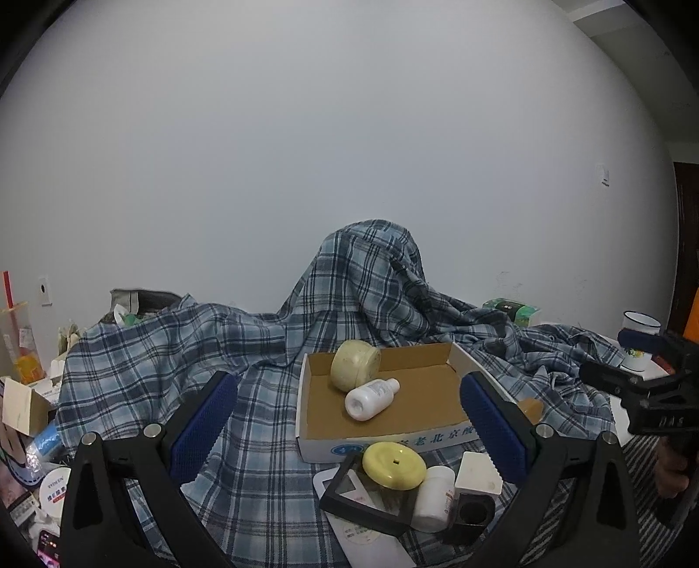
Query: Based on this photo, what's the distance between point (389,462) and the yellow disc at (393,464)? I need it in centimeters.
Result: 0.4 centimeters.
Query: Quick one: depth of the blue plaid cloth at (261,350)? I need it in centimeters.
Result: 41.4 centimeters.
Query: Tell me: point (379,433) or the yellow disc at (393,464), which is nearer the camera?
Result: The yellow disc at (393,464).
